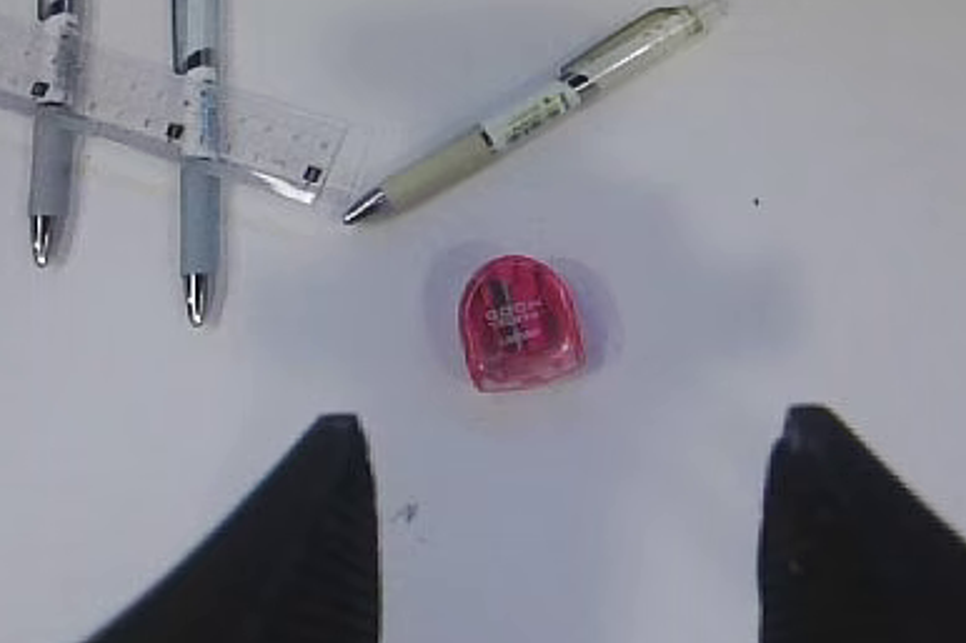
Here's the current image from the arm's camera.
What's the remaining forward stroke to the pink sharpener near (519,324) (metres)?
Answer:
0.228
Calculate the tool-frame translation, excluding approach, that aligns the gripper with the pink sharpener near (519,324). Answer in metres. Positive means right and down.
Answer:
-0.009, 0.122
